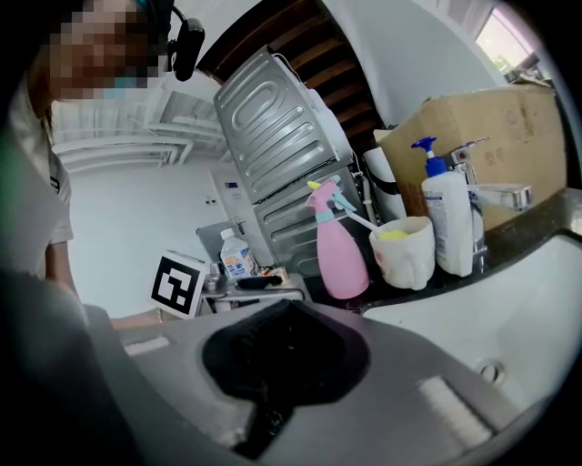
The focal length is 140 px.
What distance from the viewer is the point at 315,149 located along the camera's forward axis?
488 mm

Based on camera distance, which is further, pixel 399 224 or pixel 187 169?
pixel 187 169

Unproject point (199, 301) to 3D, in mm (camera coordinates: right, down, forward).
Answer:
(-100, 75, 123)

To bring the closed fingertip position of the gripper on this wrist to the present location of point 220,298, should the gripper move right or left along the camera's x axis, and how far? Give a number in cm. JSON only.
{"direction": "left", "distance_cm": 7.5}

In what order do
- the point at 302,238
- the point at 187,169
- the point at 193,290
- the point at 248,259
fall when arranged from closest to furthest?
1. the point at 193,290
2. the point at 248,259
3. the point at 302,238
4. the point at 187,169

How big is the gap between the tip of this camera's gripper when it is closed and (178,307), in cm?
12.0

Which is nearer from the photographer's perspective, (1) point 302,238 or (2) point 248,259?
(2) point 248,259

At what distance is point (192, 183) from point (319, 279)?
237.1 cm

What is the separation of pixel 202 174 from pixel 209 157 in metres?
0.443

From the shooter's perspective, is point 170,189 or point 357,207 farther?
point 170,189

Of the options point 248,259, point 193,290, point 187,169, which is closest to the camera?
point 193,290

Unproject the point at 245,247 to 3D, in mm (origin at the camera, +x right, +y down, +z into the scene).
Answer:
(-113, 36, 320)

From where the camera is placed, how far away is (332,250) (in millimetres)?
218

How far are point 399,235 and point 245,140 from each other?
75.6 centimetres

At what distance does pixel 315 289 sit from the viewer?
0.284 m

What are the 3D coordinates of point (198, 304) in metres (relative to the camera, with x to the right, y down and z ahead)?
(-0.101, 0.078, 0.122)

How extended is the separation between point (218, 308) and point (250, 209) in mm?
2659

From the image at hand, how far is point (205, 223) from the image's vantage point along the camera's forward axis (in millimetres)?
1851

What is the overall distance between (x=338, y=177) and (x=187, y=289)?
0.923 feet

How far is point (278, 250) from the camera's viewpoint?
0.707 meters

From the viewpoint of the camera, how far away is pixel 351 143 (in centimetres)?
181.7

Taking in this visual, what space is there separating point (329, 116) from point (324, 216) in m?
0.523

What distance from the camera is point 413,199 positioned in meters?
0.402

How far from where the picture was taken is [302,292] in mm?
165

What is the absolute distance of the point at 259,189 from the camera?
64.9 cm

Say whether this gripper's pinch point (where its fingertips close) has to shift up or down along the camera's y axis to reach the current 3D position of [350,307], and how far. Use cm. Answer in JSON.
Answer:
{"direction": "down", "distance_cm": 6.7}

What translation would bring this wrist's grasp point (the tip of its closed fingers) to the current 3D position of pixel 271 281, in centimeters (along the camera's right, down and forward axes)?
(-2.5, 2.3, 9.7)
